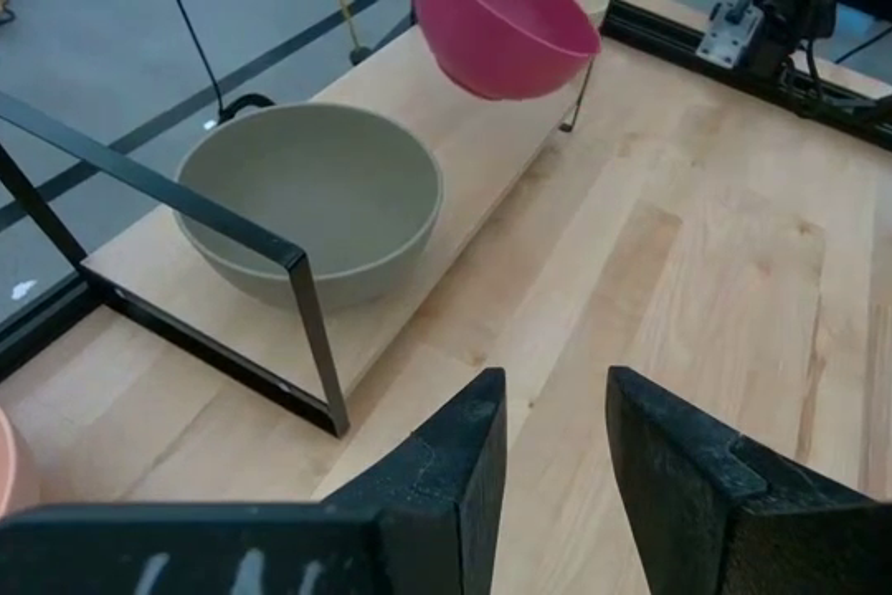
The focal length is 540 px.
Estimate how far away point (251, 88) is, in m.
1.830
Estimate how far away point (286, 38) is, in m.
2.037
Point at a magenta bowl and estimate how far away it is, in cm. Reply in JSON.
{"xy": [507, 40], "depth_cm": 35.2}
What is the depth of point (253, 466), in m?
0.321
